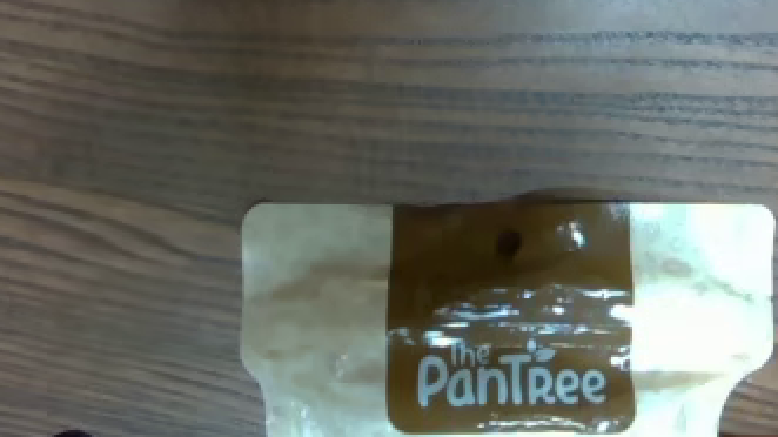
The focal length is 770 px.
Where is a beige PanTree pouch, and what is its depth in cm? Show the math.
Pixel: (501, 348)
Edges: (266, 414), (718, 414)
Apparent span = 718 - 266 = 452 px
True span ≈ 13.4 cm
Distance = focal length × true span / apparent span = 770 × 13.4 / 452 = 22.8 cm
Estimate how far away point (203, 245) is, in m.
0.226
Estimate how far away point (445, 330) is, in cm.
21.3
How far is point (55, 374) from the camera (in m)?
0.239
